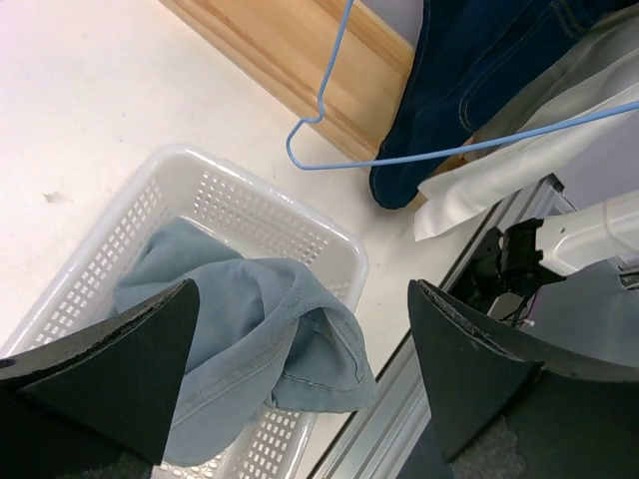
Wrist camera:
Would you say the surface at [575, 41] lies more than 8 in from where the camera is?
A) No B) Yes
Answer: B)
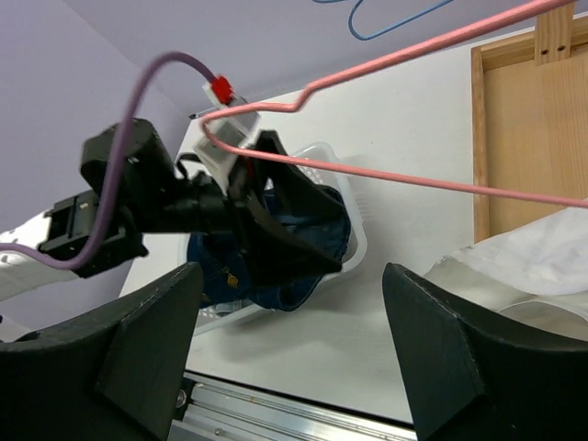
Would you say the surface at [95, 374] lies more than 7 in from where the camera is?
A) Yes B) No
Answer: B)
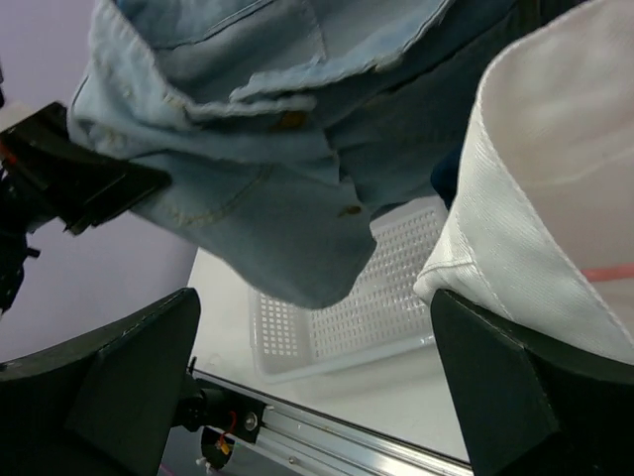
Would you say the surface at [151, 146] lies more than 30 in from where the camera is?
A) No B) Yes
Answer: A)
